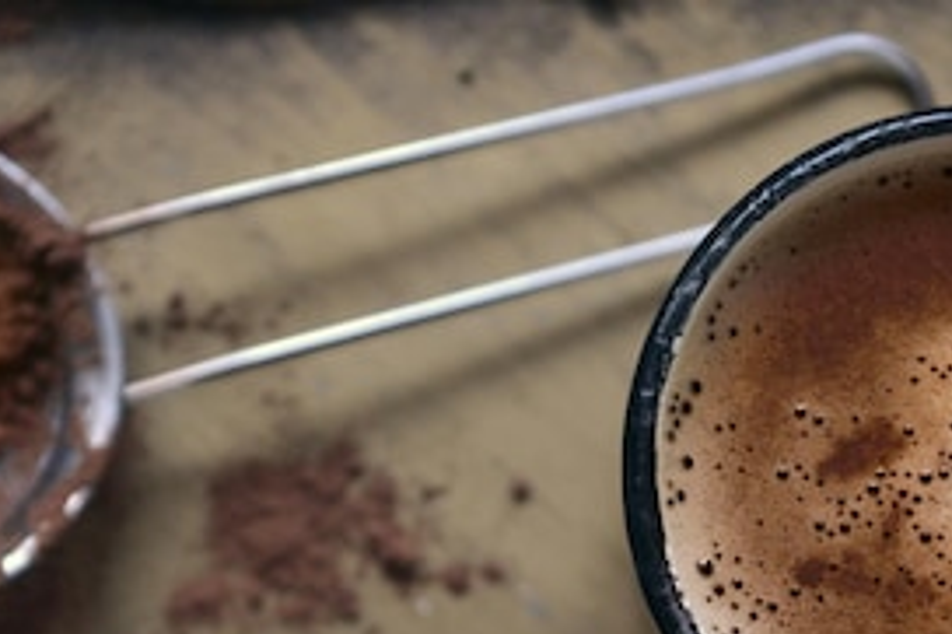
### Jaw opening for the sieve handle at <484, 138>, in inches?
It's about 0.9 in across.

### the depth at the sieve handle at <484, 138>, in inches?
Maybe 17.0 in.

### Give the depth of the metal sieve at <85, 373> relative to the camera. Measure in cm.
That's 43.1 cm.

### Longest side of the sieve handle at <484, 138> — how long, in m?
Looks like 0.109 m.

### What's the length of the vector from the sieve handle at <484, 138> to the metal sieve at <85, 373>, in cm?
The distance is about 5.9 cm.

